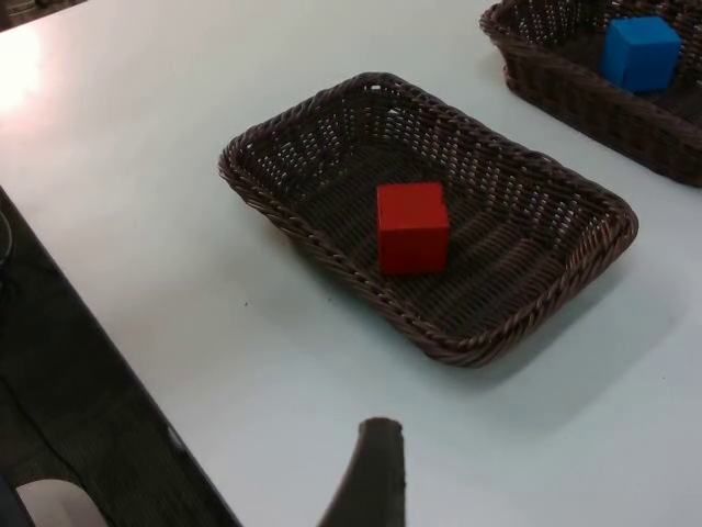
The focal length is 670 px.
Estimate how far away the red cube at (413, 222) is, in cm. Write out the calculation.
Physical size ≈ 6.8 cm
Endpoints: (413, 183), (413, 273)
Size in pixels = 273 - 183 = 90 px
Distance from the camera = focal length · physical size / size in pixels = 670 · 6.8 / 90 = 50.6 cm
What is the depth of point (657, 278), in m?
0.512
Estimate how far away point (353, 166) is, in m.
0.602
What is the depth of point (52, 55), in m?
0.784
